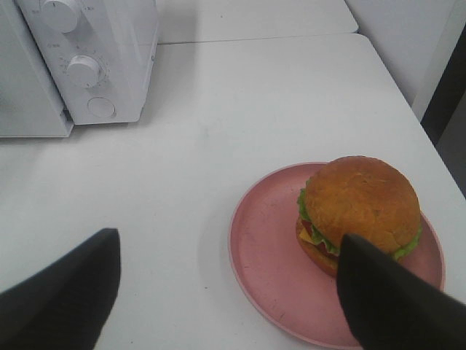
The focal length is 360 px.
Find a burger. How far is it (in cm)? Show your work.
Location: (360, 211)
Edges: (295, 227), (417, 198)
Span in the image = √((417 - 295)² + (227 - 198)²) = 125 px
Physical span ≈ 10.6 cm
Distance from the camera = focal length × physical span / span in the image = 360 × 10.6 / 125 = 30.5 cm
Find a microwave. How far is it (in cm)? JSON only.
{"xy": [95, 59], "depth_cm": 44.8}
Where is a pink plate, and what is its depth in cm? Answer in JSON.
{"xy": [269, 255], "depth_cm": 35.5}
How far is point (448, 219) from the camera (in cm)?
38.9
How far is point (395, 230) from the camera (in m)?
0.283
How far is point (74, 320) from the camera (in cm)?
8.0
